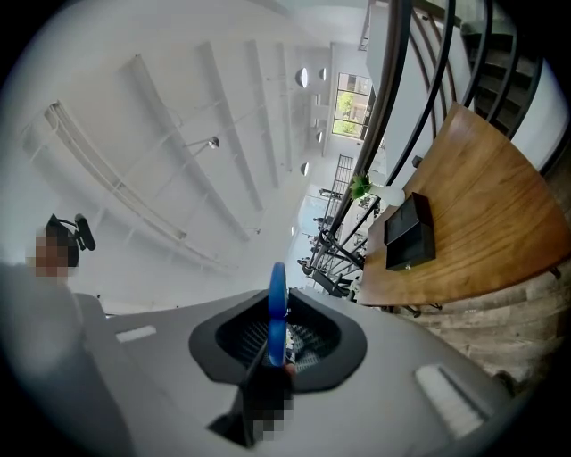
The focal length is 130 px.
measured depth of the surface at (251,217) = 569.4 cm.
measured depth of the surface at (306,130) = 632.6 cm.
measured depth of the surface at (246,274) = 559.4 cm.
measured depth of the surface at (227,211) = 387.5 cm.
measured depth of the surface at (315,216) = 685.5 cm.
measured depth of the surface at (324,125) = 579.3 cm.
